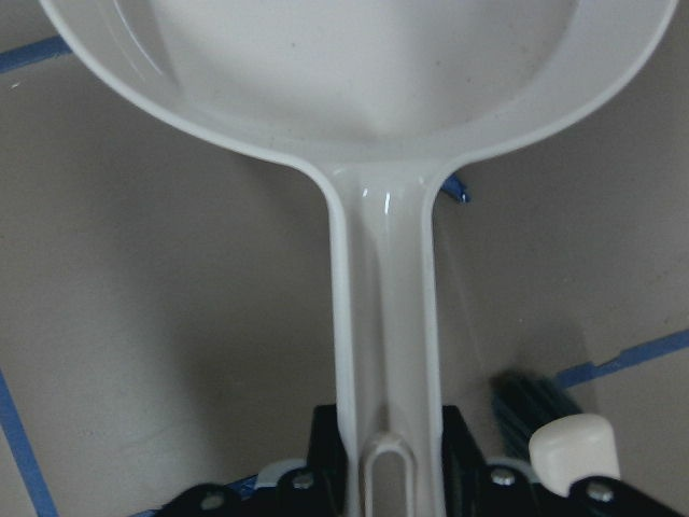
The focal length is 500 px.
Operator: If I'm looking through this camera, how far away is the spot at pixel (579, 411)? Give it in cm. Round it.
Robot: 28 cm from the camera.
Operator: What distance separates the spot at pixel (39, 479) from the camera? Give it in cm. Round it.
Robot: Approximately 26 cm.
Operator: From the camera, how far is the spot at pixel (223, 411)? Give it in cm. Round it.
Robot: Estimated at 26 cm.
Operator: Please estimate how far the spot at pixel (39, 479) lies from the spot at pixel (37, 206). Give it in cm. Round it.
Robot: I'd say 14 cm.
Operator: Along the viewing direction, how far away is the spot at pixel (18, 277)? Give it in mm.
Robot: The depth is 251 mm.
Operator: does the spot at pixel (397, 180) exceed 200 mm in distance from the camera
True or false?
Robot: False.
